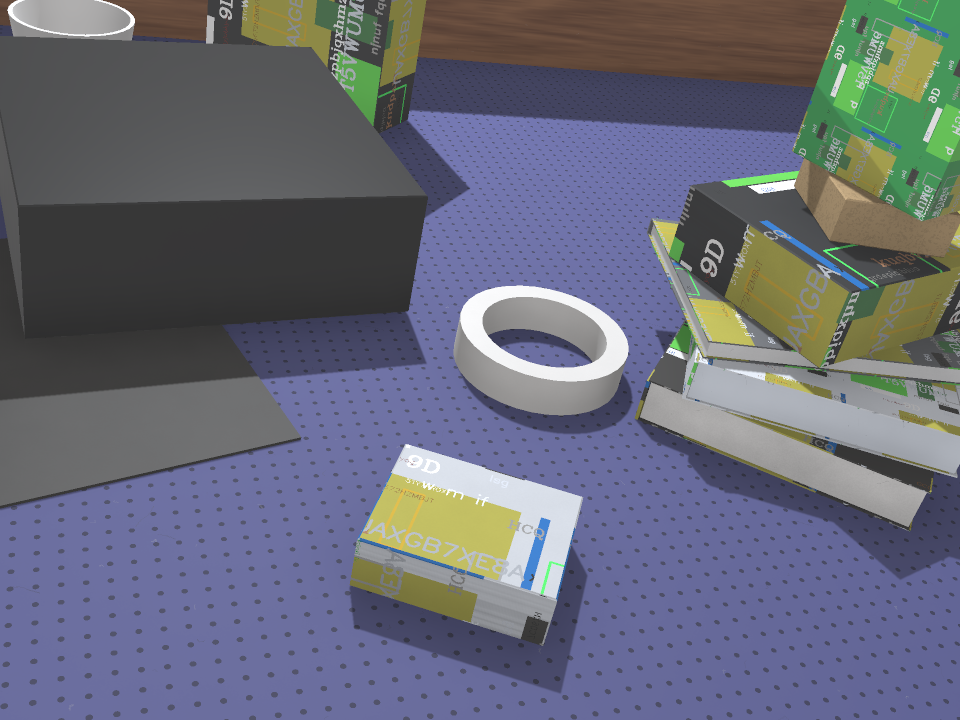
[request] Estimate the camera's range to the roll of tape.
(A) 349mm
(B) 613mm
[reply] (B) 613mm
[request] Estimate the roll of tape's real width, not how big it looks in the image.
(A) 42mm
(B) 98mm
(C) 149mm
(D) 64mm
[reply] (B) 98mm
